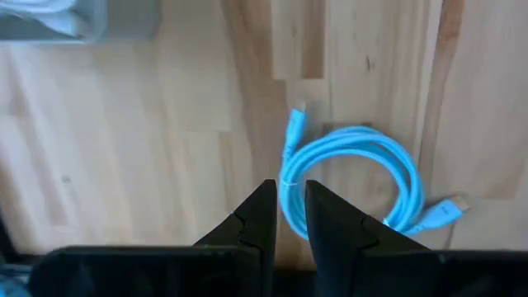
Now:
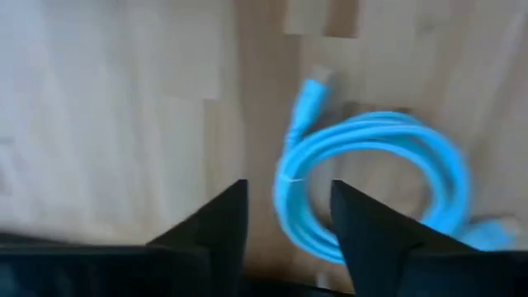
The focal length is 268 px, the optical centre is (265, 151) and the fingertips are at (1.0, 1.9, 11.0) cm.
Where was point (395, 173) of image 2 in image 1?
[368, 171]
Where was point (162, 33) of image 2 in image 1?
[183, 84]
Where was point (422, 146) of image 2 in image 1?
[383, 149]
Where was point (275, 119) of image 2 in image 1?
[273, 140]
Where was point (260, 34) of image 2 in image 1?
[255, 80]
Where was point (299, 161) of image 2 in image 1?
[294, 169]
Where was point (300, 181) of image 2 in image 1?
[297, 185]
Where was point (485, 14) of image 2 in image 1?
[407, 54]
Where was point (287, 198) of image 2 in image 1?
[288, 199]
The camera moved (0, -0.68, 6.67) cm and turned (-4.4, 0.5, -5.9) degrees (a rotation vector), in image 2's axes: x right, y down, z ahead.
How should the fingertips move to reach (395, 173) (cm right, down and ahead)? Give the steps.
Match in image 1: (368, 171)
Lens distortion: small
Corrected for the turn = (368, 171) rotated by (4.4, -0.5, 5.9) degrees = (363, 161)
Parallax in x = 363 - 395 = -32 px
Pixels from centre = 363 - 265 = 98 px
Depth = (focal length * move right - pixels from centre * move ahead) / parallax = (268 * 0 - 98 * 6.67) / (-32) = (0 - 653.66) / (-32) = -653.66 / (-32) = 20.4 cm
Right of the camera = (x - centre x) * depth / focal length = (395 - 265) * 20.4 / 268 = 9.9 cm
Down from the camera = (y - centre y) * depth / focal length = (173 - 151) * 20.4 / 268 = 1.7 cm
From the fingertips = (right, down, depth) - fingertips = (9.9, 1.7, 20.4) - (1.0, 1.9, 11.0) = (8.9, -0.2, 9.4) cm
Between the fingers? no
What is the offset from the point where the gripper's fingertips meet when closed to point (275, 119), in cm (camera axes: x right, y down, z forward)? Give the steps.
Match in image 1: (273, 140)
Lens distortion: small
Corrected for the turn = (273, 140) rotated by (4.4, -0.5, 5.9) degrees = (273, 120)
Parallax in x = 273 - 275 = -2 px, too small to triangulate
Estimated depth: about 20.2 cm
Right of the camera = (x - centre x) * depth / focal length = (275 - 265) * 20.2 / 268 = 0.8 cm
Down from the camera = (y - centre y) * depth / focal length = (119 - 151) * 20.2 / 268 = -2.4 cm
From the fingertips = (right, down, depth) - fingertips = (0.8, -2.4, 20.2) - (1.0, 1.9, 11.0) = (-0.2, -4.3, 9.2) cm
Between the fingers? no
